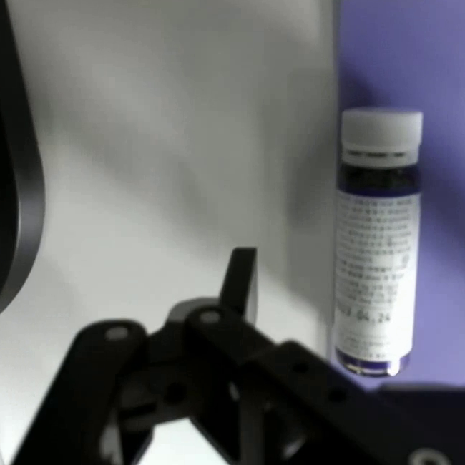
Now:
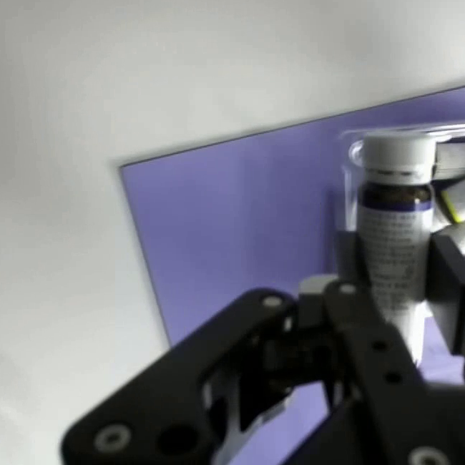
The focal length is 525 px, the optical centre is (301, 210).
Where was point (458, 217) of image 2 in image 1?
out of view
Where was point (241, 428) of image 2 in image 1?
on the gripper
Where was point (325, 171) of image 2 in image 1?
out of view
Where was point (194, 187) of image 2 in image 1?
out of view
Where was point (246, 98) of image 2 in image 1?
out of view
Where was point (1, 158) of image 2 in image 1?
out of view
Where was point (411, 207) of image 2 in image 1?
moved
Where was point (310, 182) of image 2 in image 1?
out of view
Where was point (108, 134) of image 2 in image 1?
out of view
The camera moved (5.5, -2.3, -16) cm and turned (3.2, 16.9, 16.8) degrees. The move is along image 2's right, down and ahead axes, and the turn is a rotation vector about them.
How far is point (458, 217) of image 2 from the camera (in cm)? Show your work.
In image 1: out of view, so can't triangulate
Depth: about 33.9 cm
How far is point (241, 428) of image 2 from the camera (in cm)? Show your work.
In image 1: it moves with the camera, so can't triangulate
Depth: about 11.3 cm
